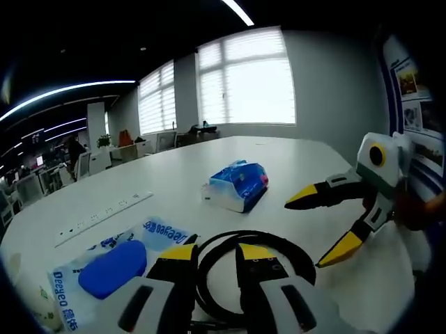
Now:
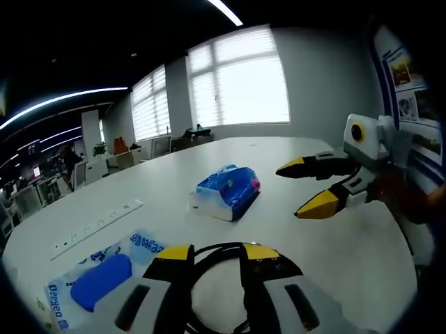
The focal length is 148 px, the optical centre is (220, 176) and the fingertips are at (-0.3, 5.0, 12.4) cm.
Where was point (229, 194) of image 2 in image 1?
[242, 187]
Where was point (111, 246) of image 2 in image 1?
[123, 233]
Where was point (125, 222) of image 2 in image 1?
[136, 210]
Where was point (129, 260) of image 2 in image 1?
[144, 246]
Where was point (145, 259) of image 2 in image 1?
[161, 245]
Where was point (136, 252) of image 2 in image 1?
[150, 238]
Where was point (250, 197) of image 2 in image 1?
[259, 192]
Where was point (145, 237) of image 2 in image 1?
[161, 224]
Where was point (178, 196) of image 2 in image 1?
[188, 188]
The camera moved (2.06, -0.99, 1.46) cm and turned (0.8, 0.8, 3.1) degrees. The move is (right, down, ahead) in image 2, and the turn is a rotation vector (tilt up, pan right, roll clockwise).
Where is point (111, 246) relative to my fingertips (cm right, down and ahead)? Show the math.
In image 1: (123, 233)
Lens distortion: too large to triangulate
Depth by eye ≈ 15.9 cm
Right of the camera ≈ -16.5 cm
Down from the camera ≈ 10.6 cm
From the fingertips = (right, down, depth) − fingertips = (-16.5, 10.6, 15.9) − (-0.3, 5.0, 12.4) = (-16.2, 5.6, 3.5) cm
If I closed now, would that point be between the fingertips? no
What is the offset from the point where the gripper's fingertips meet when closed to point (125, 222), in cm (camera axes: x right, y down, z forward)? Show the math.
In image 1: (136, 210)
Lens distortion: too large to triangulate
Depth by eye ≈ 25.7 cm
Right of the camera ≈ -20.3 cm
Down from the camera ≈ 9.8 cm
From the fingertips = (right, down, depth) − fingertips = (-20.3, 9.8, 25.7) − (-0.3, 5.0, 12.4) = (-20.0, 4.8, 13.3) cm
If I closed now, would that point be between the fingertips? no
